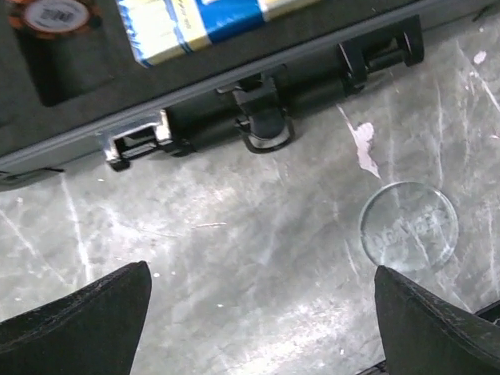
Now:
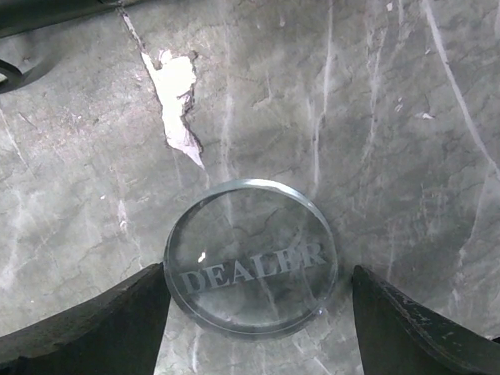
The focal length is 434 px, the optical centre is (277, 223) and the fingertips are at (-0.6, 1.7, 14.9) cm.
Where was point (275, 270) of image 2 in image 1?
[425, 231]
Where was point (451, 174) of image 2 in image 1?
out of view
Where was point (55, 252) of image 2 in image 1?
[295, 237]
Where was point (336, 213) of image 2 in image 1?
[454, 195]
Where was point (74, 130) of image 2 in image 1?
[311, 165]
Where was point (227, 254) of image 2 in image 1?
[397, 225]
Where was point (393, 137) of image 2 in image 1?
[479, 149]
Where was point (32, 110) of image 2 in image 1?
[290, 158]
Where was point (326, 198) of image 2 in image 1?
[448, 187]
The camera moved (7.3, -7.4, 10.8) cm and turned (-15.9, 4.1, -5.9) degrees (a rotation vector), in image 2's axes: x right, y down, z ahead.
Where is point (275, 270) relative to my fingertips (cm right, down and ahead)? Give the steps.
In image 1: (425, 231)
Lens distortion: small
Without the rotation = (425, 231) rotated by (15.9, -4.1, 5.9) degrees = (399, 123)
Disparity in y = 123 − 270 = -147 px
Pixels from centre = 123 − 223 = -100 px
Depth = (focal length × move down − pixels from centre × move ahead) ÷ disparity = (434 × (-7.4) − (-100) × 10.8) ÷ (-147) = (-3211.6 − (-1080)) ÷ (-147) = -2131.6 ÷ (-147) = 14.5 cm
Right of the camera = (x − centre x) × depth ÷ focal length = (275 − 277) × 14.5 ÷ 434 = -0.1 cm
Down from the camera = (y − centre y) × depth ÷ focal length = (270 − 223) × 14.5 ÷ 434 = 1.6 cm
From the fingertips = (right, down, depth) − fingertips = (-0.1, 1.6, 14.5) − (-0.6, 1.7, 14.9) = (0.5, -0.1, -0.4) cm
Between the fingers? yes
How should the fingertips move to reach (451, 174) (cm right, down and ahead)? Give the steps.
In image 1: out of view, so can't triangulate
Estimated depth ≈ 13.8 cm
Right of the camera = (x − centre x) × depth ÷ focal length = (451 − 277) × 13.8 ÷ 434 = 5.5 cm
Down from the camera = (y − centre y) × depth ÷ focal length = (174 − 223) × 13.8 ÷ 434 = -1.6 cm
From the fingertips = (right, down, depth) − fingertips = (5.5, -1.6, 13.8) − (-0.6, 1.7, 14.9) = (6.1, -3.3, -1.1) cm
Between the fingers? no
